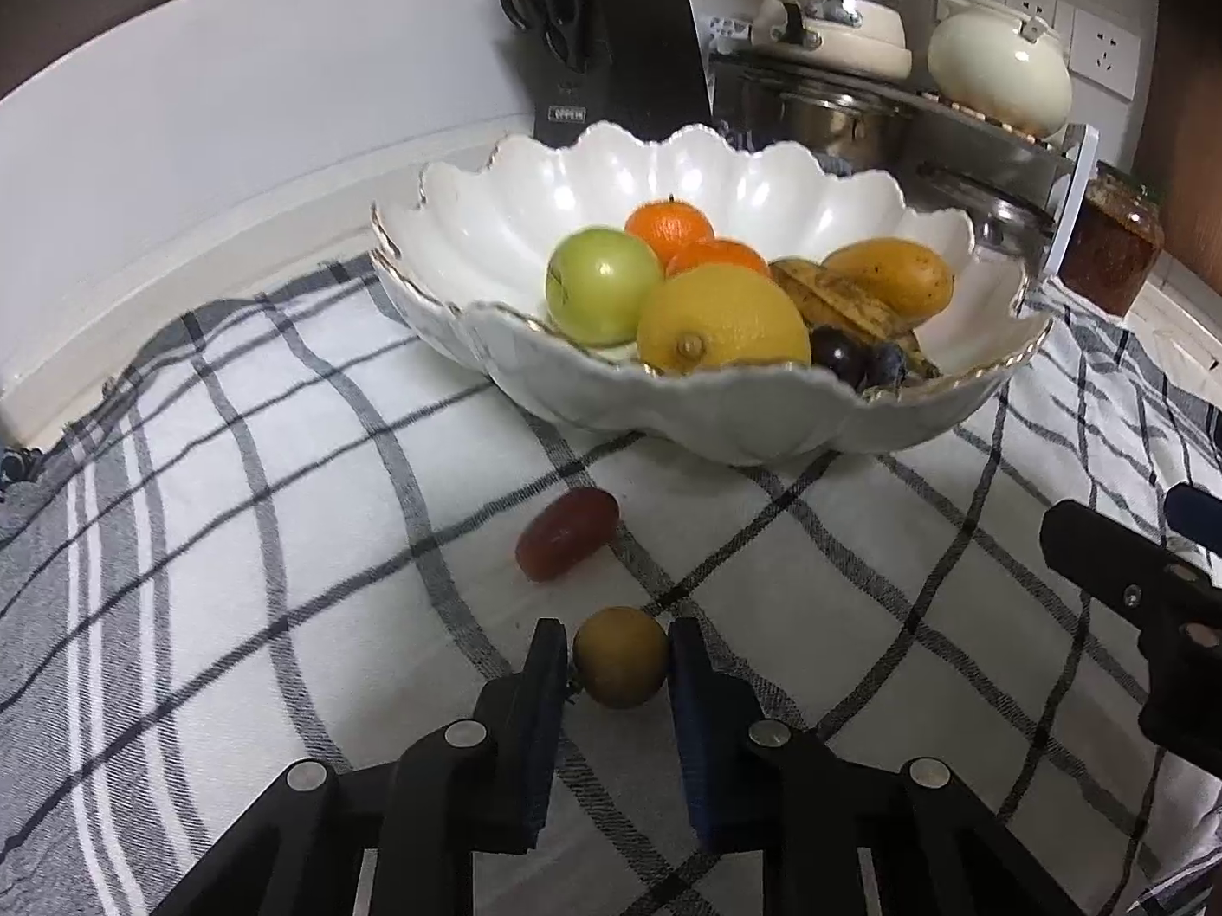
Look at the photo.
Q1. Should a person facing the camera turn right to look at the white scalloped bowl @ (924, 422)?
A1. No.

Q2. Suppose both were swapped for identical balls at the same spots. Which ball would appear tinier, the small brown round fruit @ (619, 667) or the green apple?
A2. The green apple.

